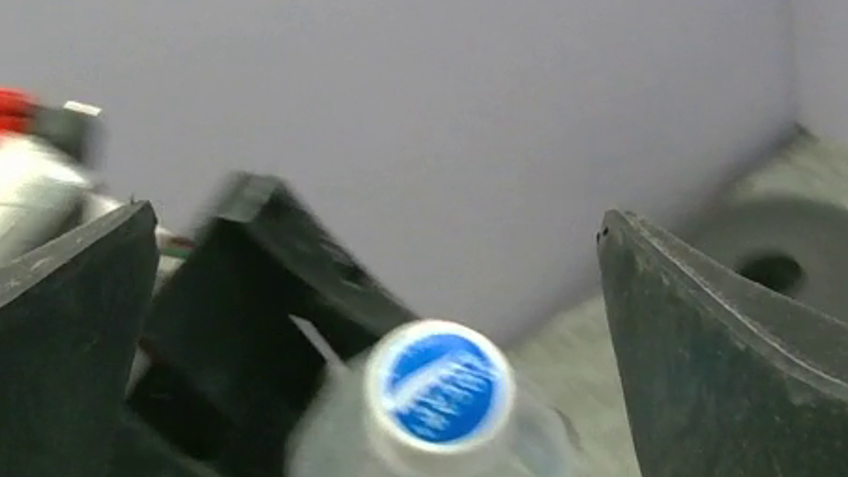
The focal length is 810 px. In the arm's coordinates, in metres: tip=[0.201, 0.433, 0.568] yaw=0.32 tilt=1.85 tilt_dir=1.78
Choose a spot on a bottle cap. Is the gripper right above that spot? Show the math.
Bottle cap: pixel (440, 378)
Going straight down, the gripper lands at: (450, 366)
Offset right in the image ≈ -0.003 m
Offset up in the image ≈ -0.002 m
Image right, in the arm's axes = (cos(yaw), sin(yaw)) = (cos(0.32), sin(0.32)) = (0.949, 0.315)
Image up, in the arm's axes = (-sin(yaw), cos(yaw)) = (-0.315, 0.949)
Move = offset right × image right + offset up × image up = -0.003 × (0.949, 0.315) + (-0.002) × (-0.315, 0.949) = (-0.002, -0.003) m
Goal = tip + move = (0.201, 0.433) + (-0.002, -0.003) = (0.199, 0.430) m
Distance to move = √((-0.002)² + (-0.003)²) = 0.004 m
Lined up (within 0.02 m)? 0.004 < 0.02, so yes
